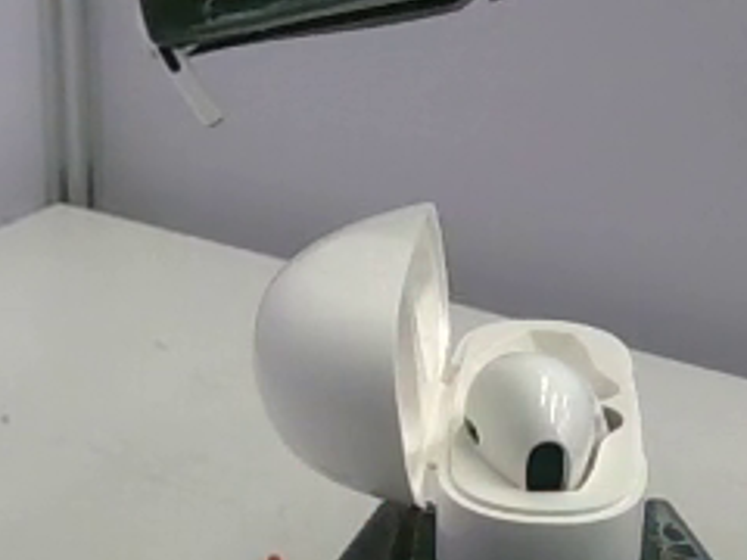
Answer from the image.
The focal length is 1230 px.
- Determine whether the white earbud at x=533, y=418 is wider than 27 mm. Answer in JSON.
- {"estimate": false}
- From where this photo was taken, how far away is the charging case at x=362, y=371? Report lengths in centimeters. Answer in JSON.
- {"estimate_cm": 11}
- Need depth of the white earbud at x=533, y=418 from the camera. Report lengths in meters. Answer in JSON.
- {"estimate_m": 0.11}
